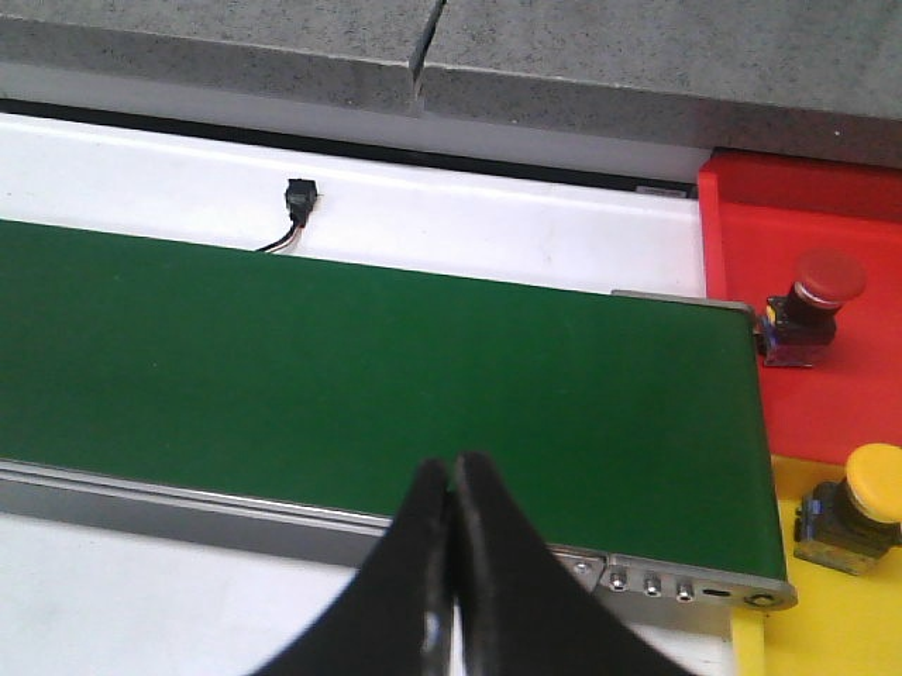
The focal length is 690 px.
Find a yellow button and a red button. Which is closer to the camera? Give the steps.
Yellow button: at (875, 464), depth ~ 31.3 cm
Red button: at (832, 275), depth ~ 37.8 cm
Compare the depths: 31.3 < 37.8
Closer to the camera: yellow button
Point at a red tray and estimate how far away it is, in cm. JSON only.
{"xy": [771, 207], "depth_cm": 51.3}
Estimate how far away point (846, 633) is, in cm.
33.6
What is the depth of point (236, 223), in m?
0.506
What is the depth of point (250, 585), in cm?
35.2
